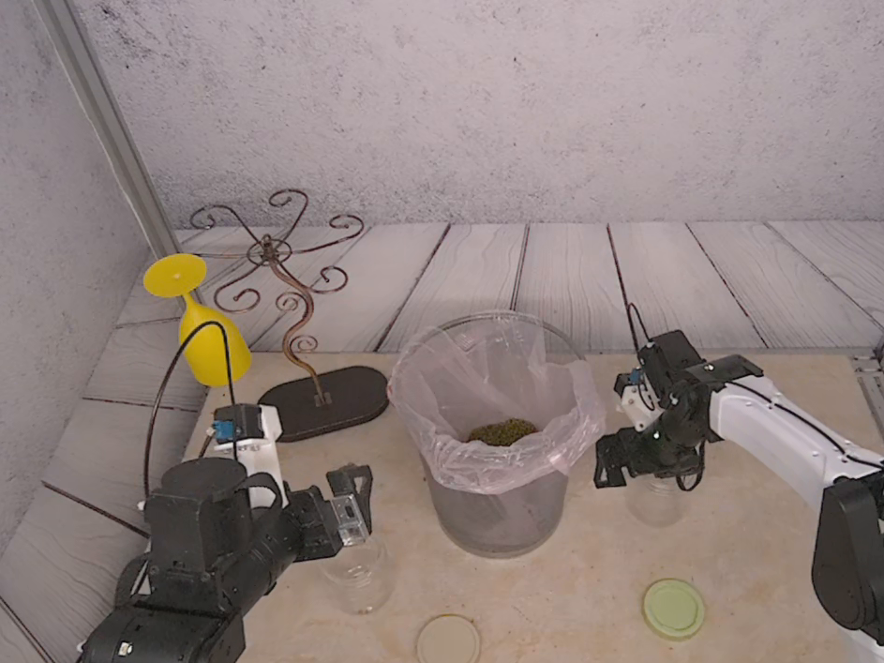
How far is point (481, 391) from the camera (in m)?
0.968
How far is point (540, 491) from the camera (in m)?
0.913
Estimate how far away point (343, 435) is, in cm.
113.9
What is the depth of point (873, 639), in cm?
57.8
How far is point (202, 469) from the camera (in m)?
0.507
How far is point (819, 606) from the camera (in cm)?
61.1
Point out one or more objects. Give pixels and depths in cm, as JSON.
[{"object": "green jar lid", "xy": [671, 606], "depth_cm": 92.6}, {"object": "grey bin with plastic liner", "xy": [456, 373], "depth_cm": 93.2}, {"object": "pile of green mung beans", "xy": [512, 429], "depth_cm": 102.8}]
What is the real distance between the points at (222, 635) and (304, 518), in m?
0.142
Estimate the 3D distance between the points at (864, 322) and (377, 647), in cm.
96.4
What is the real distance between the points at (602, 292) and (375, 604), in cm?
61.1
